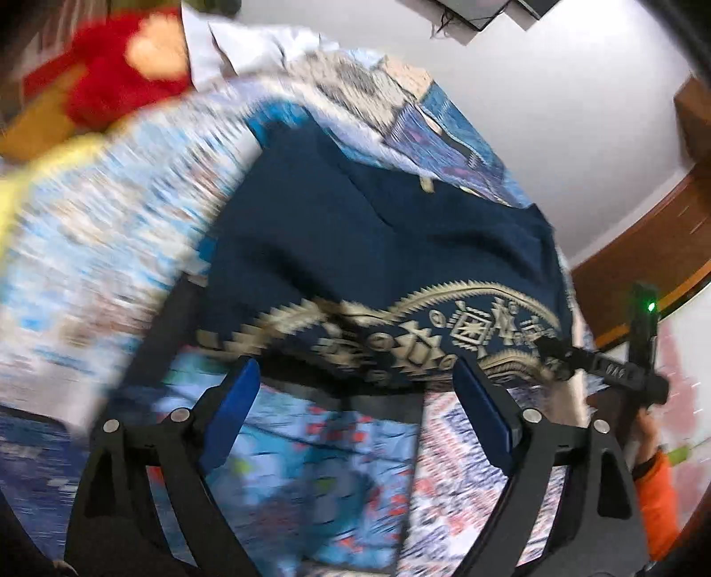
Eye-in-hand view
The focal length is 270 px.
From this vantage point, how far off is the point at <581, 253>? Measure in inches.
About 70.7in.
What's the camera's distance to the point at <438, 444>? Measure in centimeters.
About 17.2cm.
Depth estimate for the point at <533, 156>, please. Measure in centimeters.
About 128.7cm.
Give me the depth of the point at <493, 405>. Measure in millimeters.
About 75mm.
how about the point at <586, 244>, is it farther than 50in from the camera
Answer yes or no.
Yes.
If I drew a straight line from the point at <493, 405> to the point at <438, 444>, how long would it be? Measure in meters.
About 0.126m.
